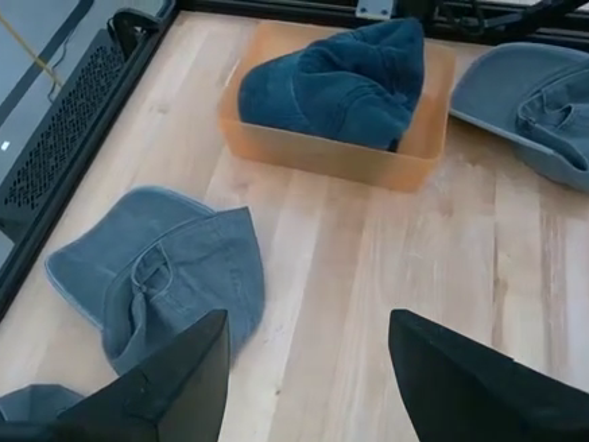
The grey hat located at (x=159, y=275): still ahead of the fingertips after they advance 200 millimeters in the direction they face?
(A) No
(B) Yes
(B)
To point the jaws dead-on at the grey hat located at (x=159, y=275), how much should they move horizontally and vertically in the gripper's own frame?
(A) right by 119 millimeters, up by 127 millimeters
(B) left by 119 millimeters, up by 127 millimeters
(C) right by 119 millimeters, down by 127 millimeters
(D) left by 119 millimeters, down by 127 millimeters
(D)
